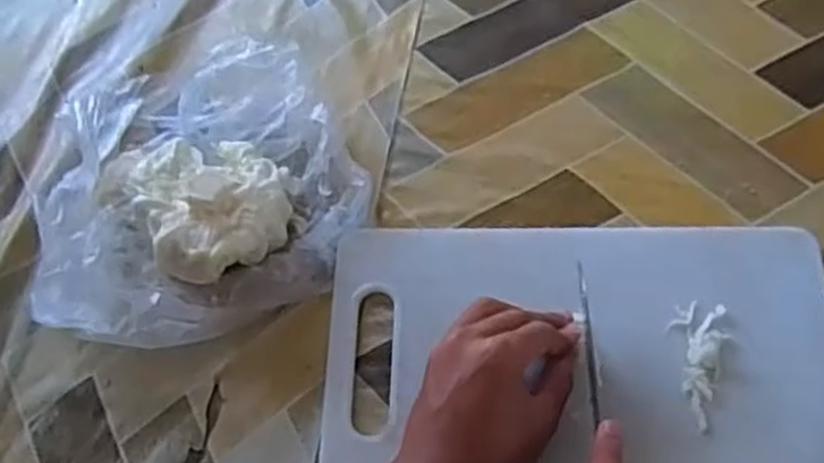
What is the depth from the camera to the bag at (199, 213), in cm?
57.5
